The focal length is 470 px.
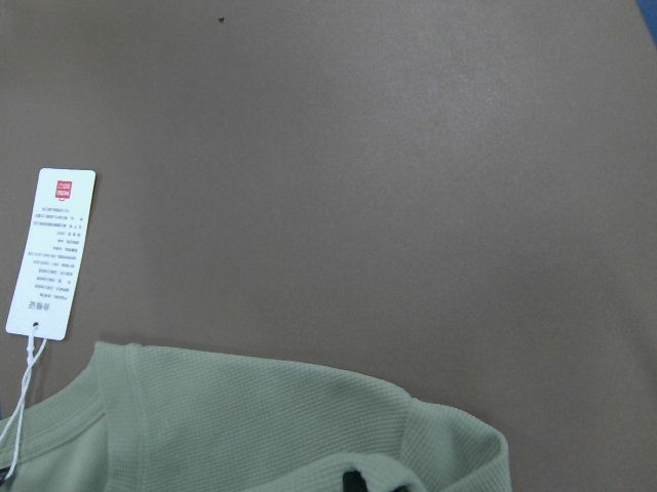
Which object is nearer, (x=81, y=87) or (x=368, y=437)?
(x=368, y=437)

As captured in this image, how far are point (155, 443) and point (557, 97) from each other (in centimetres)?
27.0

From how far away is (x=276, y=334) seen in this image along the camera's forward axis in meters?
0.246

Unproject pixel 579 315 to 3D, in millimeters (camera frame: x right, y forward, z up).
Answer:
(115, 218, -33)

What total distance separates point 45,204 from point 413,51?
23.5 centimetres

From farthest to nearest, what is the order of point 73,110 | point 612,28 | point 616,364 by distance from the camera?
point 73,110
point 612,28
point 616,364

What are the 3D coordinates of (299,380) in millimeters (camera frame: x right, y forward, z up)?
(-15, 238, -68)

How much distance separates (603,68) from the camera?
23.5 centimetres

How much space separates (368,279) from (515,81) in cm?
12.6

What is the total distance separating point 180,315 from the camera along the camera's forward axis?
258 millimetres

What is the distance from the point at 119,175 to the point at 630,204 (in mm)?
273

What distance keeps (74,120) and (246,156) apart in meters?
0.119

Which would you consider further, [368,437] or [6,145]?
[6,145]

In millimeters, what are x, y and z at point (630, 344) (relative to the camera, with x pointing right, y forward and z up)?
(134, 211, -45)

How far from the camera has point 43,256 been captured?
0.282m

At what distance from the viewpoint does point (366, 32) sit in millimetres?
264

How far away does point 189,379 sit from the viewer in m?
0.247

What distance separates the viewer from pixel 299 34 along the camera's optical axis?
10.75 inches

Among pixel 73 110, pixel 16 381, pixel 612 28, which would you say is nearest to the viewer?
pixel 612 28

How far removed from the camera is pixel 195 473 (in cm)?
23.8

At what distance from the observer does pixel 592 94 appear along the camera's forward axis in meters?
0.233

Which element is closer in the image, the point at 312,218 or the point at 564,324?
the point at 564,324
